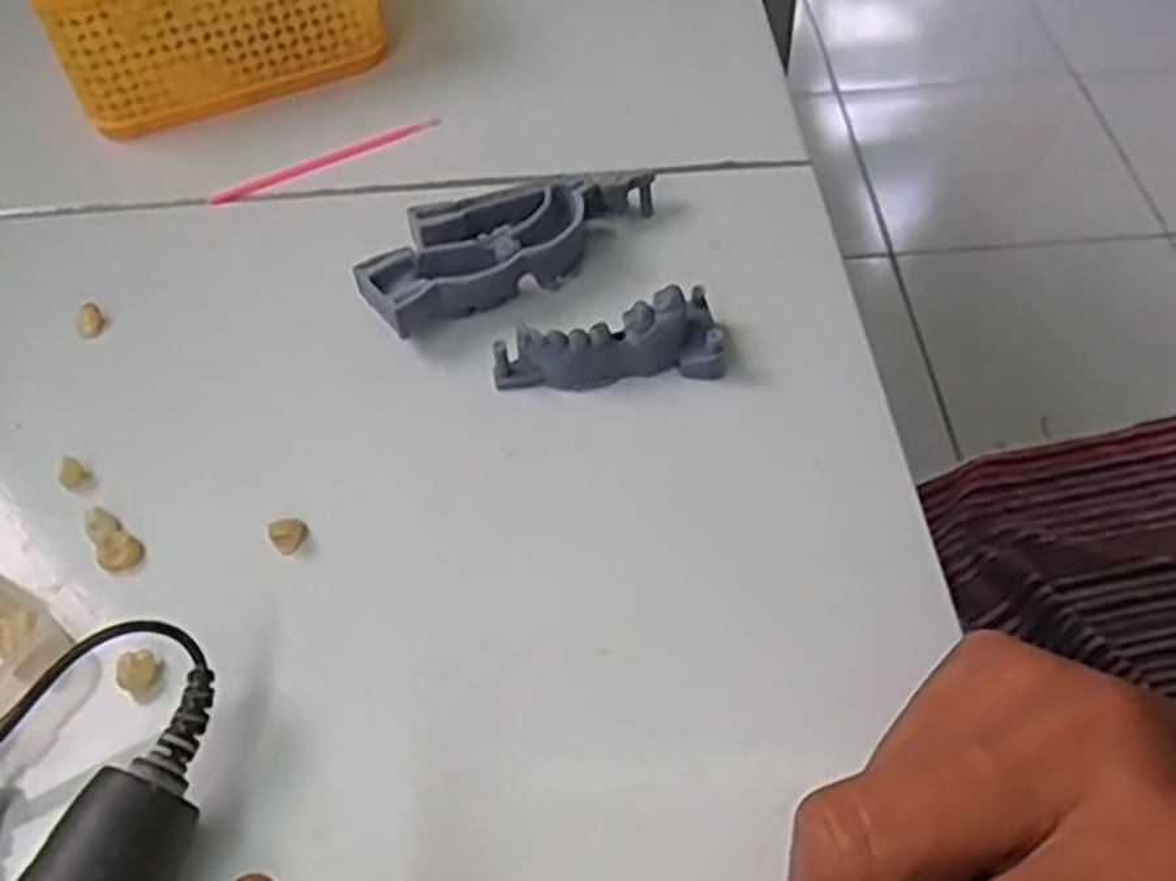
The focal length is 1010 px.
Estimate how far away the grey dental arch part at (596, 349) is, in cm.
32.2
